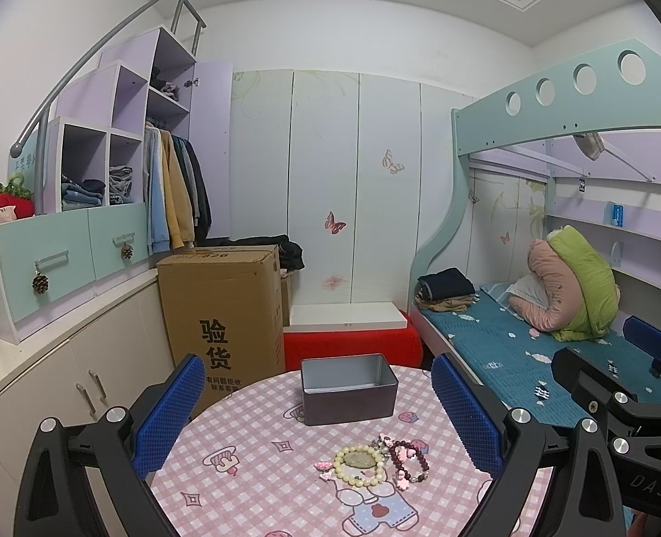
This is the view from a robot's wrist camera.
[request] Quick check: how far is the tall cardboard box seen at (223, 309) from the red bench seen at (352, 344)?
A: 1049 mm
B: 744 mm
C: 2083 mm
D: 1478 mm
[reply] B
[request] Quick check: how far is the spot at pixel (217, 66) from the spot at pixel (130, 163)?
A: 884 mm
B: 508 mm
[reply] A
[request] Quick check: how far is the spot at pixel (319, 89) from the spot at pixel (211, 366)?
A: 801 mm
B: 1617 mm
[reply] B
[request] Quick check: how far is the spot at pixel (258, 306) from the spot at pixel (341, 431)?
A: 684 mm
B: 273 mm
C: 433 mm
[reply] A
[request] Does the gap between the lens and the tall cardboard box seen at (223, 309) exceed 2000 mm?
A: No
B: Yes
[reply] A
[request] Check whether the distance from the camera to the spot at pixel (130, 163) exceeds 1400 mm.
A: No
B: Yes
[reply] A
